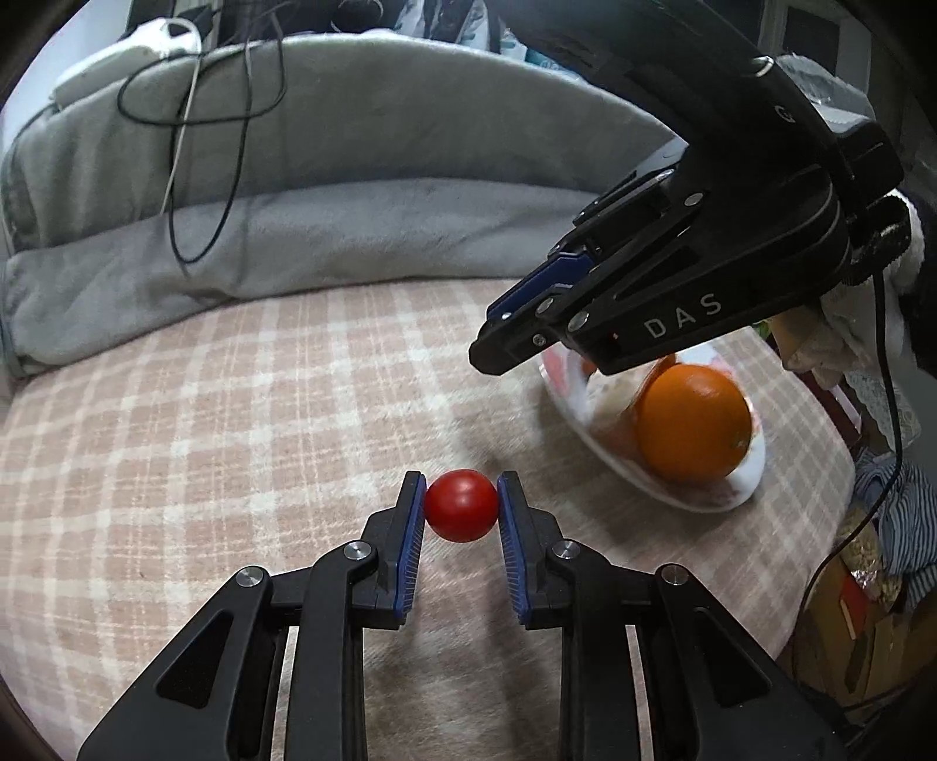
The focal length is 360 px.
[request] How far should the jaws open to grab the small red tomato at pixel [460, 506] in millimeters?
[reply] 24 mm.
[request] Which is more close to camera, the white plate or the small red tomato at pixel [460, 506]?
[reply] The small red tomato.
[request] Estimate the distance from the camera to the beige checked bed cover. Use millimeters.
[reply] 161 mm.
